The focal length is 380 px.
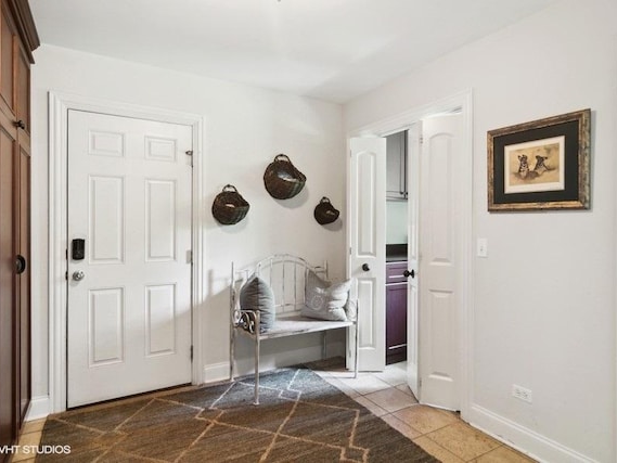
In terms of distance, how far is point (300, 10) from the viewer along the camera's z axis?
2.11m

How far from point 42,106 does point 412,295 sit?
303 cm

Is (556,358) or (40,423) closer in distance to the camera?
(556,358)

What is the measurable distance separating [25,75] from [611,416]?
3.67 metres

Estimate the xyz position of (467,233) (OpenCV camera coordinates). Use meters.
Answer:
(1.03, 0.01, 2.42)

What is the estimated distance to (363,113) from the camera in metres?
3.45

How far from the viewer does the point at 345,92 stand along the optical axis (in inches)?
134

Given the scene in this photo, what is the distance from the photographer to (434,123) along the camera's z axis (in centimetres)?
262

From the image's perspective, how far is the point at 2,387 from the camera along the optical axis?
5.78 ft

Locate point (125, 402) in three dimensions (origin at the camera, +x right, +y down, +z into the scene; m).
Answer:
(-1.30, 1.22, 2.78)

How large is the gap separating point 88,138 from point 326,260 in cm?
216

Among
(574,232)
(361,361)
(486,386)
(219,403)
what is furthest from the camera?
(361,361)

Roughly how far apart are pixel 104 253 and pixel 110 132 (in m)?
0.86

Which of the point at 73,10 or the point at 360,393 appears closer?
the point at 73,10

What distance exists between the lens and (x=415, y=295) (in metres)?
3.10

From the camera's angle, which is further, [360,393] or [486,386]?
[360,393]

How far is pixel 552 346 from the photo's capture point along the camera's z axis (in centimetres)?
198

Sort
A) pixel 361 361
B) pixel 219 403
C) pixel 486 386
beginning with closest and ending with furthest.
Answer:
1. pixel 486 386
2. pixel 219 403
3. pixel 361 361

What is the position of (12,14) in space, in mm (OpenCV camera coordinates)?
(-1433, -1053, 1914)

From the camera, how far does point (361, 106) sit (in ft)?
11.4

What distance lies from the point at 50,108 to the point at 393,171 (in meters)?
3.08

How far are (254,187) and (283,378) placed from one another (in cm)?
163

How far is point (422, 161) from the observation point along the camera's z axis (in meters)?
2.69
